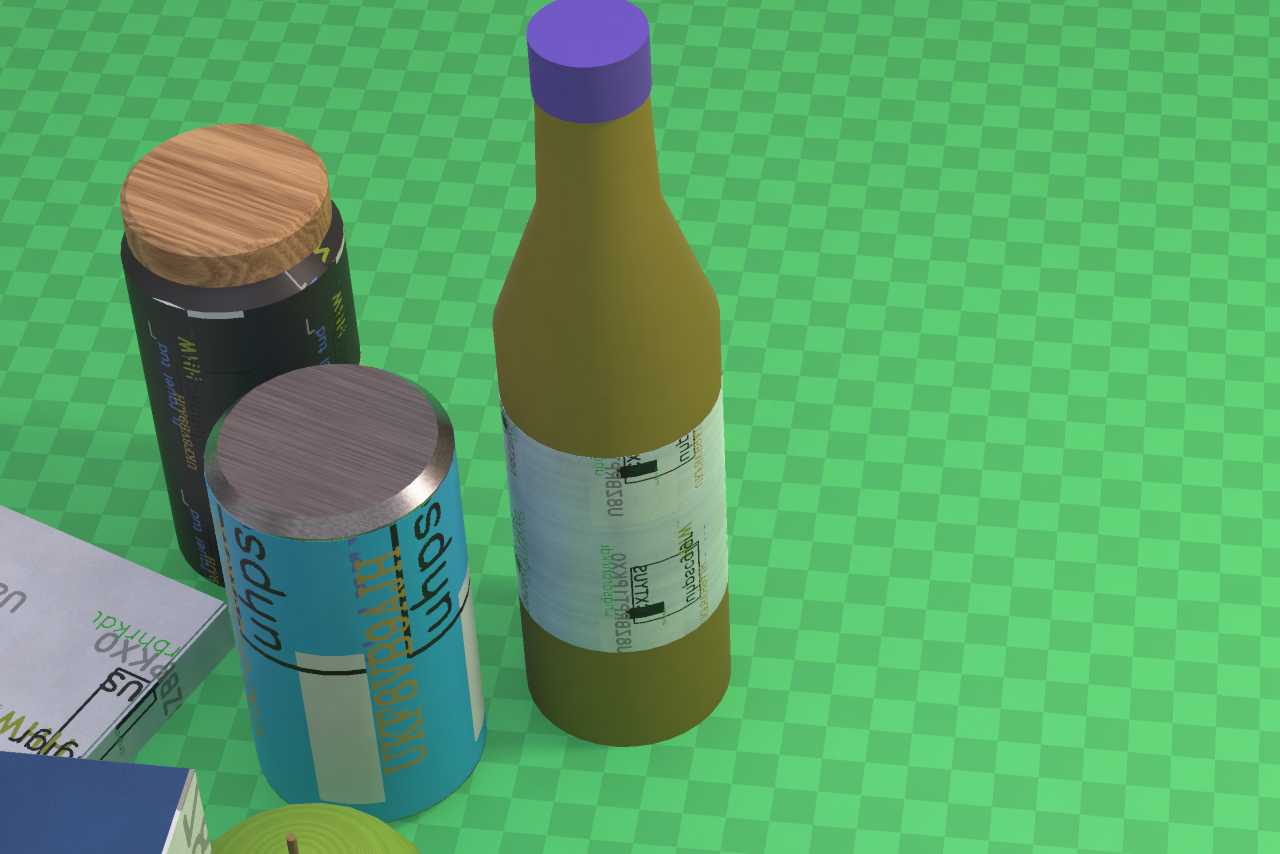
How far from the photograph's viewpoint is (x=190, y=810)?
2.324ft

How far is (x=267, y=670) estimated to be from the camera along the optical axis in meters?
0.864

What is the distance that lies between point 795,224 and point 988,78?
105 millimetres

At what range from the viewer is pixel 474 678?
2.930 feet

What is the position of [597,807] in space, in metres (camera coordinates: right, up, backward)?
(-0.012, -0.107, -0.903)

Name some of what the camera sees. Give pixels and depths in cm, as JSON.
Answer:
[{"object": "can", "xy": [349, 588], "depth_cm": 83.2}]

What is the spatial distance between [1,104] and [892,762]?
43.9cm

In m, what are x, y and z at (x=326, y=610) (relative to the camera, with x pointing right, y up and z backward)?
(-0.082, -0.048, -0.837)

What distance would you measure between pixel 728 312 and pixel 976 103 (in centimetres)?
13.9

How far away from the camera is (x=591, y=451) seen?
83.9cm

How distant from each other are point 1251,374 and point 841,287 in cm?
13.7

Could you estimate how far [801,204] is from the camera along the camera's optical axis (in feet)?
3.583

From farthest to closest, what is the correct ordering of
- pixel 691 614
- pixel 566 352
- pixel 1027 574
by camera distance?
1. pixel 1027 574
2. pixel 691 614
3. pixel 566 352

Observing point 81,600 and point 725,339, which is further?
point 725,339

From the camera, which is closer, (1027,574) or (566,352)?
(566,352)

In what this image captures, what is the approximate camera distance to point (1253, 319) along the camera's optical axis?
1.041 meters

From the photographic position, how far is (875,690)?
93.1 cm

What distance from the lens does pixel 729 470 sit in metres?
1.000
